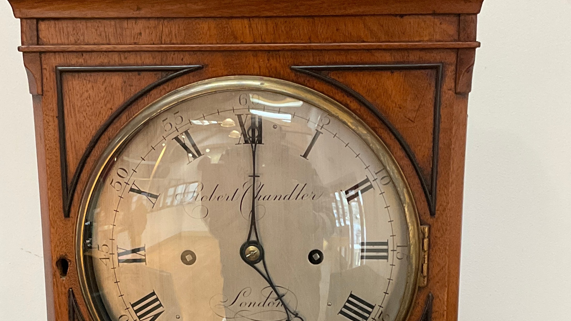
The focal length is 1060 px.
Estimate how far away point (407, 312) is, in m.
0.991
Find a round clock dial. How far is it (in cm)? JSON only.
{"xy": [247, 245], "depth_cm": 99.6}
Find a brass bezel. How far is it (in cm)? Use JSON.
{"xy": [291, 93], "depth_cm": 96.6}
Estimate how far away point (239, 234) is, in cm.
99.6
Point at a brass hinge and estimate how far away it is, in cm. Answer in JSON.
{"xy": [424, 255], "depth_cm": 98.0}
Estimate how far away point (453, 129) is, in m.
0.966
